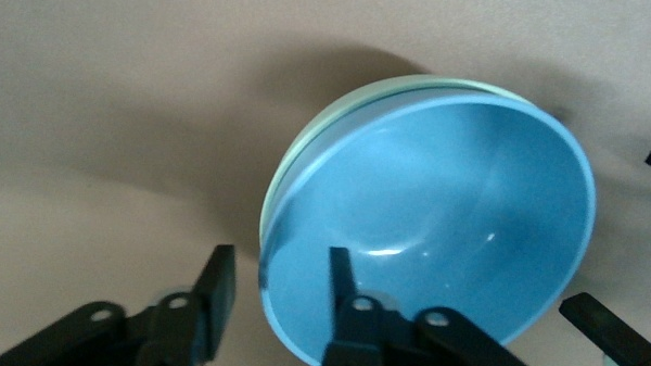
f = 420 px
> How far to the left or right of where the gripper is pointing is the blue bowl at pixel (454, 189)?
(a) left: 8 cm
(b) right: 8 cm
(b) right: 8 cm
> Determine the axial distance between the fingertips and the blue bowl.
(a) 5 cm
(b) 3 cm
(a) 5 cm
